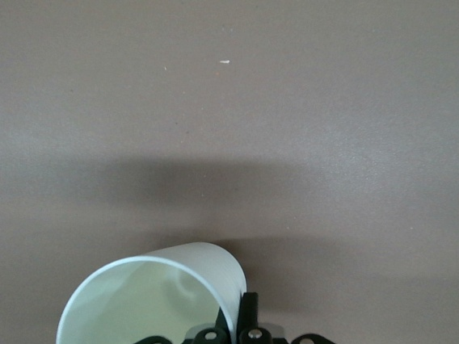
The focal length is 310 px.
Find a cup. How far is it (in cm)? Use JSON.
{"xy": [164, 292], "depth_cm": 20.3}
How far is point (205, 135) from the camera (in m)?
0.211
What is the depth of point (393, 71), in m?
0.204
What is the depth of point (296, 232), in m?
0.214
